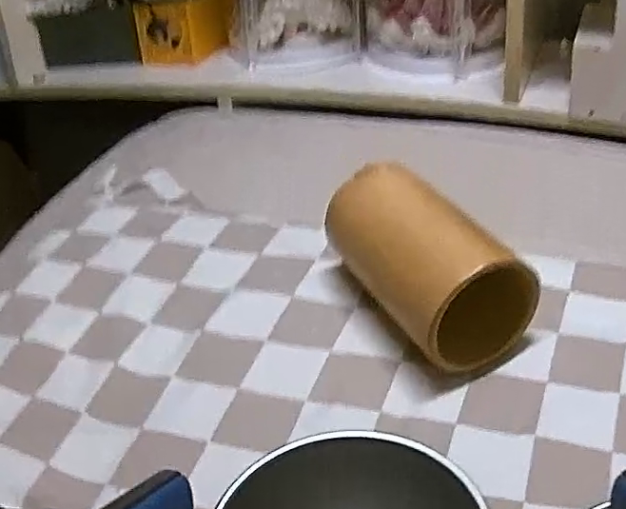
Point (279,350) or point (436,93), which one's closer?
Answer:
point (279,350)
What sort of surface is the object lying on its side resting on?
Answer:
A checkered cloth
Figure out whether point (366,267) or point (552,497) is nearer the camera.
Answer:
point (552,497)
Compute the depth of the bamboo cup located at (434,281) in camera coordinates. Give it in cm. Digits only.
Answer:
34.2
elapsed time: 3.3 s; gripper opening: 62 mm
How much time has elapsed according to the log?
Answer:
The elapsed time is 3.3 s.
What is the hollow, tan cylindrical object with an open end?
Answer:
A bamboo cup
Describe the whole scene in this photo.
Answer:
A tan, wooden-looking cylinder lies on its side on a cloth with white and grayish-brown checks. Behind it is a pale shelf holding clear containers, a yellow-orange box and other items. At the bottom edge, a dark round shape with a pale rim and some dark blue parts are partly in view.
